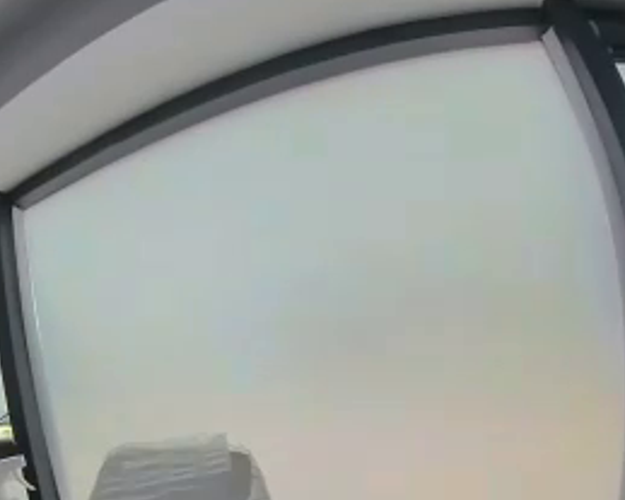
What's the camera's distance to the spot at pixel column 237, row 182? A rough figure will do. Approximately 95 centimeters.
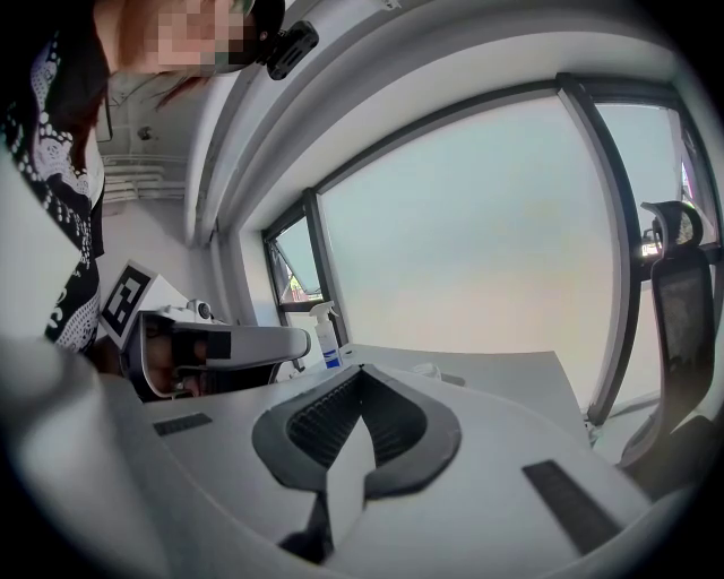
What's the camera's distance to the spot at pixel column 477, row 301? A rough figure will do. Approximately 73 centimeters.
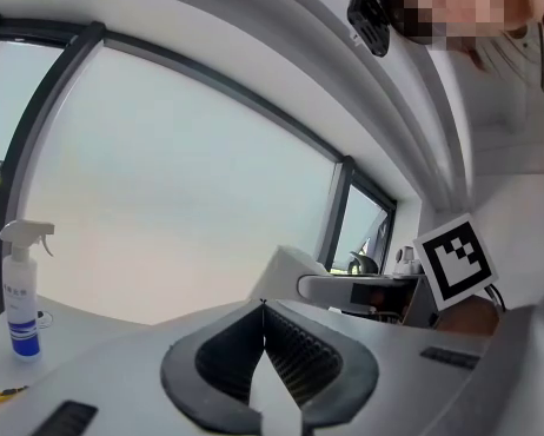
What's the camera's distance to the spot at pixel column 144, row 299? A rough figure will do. Approximately 66 centimeters.
